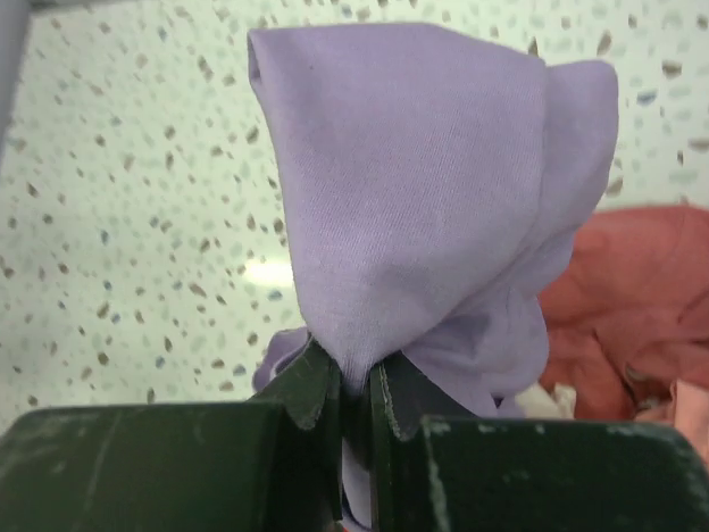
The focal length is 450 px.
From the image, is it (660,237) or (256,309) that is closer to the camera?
(660,237)

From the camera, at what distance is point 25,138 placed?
2.452 ft

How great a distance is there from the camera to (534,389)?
0.369m

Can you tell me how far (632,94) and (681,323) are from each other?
27.5 cm

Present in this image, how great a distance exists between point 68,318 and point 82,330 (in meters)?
0.032

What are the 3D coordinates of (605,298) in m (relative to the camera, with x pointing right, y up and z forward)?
(0.216, -0.028, 0.380)

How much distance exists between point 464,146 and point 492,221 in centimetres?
2.1

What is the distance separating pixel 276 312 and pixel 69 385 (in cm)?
33.6

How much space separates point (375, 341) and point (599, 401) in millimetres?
336

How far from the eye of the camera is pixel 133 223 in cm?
64.6

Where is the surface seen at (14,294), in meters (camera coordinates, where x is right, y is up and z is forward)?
(-0.529, -0.045, 0.693)

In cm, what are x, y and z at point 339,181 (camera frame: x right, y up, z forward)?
(-0.4, 2.1, 11.1)

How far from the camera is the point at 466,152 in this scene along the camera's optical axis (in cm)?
11.7

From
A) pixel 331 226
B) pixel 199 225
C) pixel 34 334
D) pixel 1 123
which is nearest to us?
pixel 331 226

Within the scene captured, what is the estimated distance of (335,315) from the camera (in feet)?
0.335

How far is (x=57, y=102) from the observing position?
0.740 m

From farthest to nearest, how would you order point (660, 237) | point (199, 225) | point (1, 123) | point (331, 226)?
point (1, 123)
point (199, 225)
point (660, 237)
point (331, 226)

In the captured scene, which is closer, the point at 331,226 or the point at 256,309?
the point at 331,226

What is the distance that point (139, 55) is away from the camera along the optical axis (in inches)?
27.69

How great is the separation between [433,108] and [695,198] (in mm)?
453

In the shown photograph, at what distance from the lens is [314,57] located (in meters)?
0.129

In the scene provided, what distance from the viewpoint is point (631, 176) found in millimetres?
460

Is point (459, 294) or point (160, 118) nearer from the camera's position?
point (459, 294)
